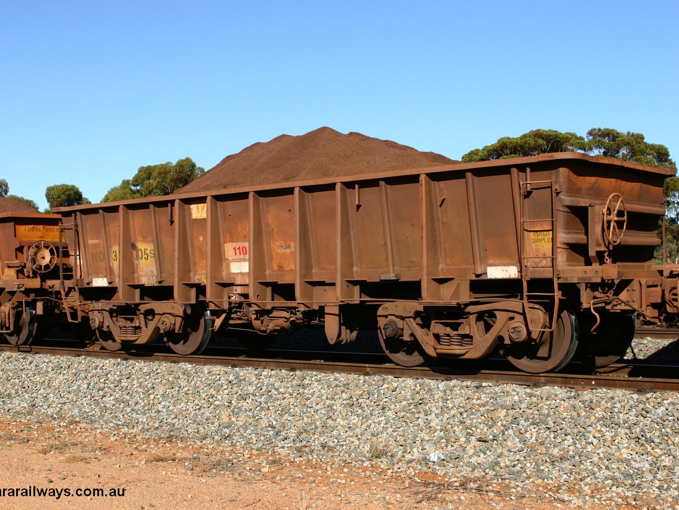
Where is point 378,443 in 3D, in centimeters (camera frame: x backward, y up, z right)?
(-706, -196, 40)

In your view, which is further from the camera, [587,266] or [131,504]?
[587,266]

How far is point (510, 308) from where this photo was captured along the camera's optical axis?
9.04 m

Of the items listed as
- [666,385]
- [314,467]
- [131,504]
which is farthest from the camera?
[666,385]

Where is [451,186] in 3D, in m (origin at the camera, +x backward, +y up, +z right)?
(-9.59, 0.97, 1.58)

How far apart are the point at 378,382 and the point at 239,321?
12.0ft

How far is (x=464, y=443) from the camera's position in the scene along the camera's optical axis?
700 cm

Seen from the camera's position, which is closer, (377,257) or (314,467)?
(314,467)

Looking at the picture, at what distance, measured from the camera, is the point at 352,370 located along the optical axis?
33.4 feet

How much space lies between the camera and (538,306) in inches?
349

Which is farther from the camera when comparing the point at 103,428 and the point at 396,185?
the point at 396,185

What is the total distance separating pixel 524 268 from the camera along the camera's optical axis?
29.4 ft

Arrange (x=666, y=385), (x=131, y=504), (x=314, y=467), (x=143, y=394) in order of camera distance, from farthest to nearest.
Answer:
1. (x=143, y=394)
2. (x=666, y=385)
3. (x=314, y=467)
4. (x=131, y=504)

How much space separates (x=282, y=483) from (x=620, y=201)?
5.83 m

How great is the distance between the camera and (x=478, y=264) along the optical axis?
30.9 feet

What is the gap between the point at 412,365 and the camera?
10.3 meters

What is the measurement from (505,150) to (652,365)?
118 feet

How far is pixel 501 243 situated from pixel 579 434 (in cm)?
314

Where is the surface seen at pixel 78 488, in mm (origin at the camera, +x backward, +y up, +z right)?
(-6076, -2092, -2345)

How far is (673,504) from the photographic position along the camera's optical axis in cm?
541

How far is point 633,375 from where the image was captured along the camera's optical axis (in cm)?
966

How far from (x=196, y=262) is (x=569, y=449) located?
7692 millimetres

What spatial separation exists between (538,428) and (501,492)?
1414 mm
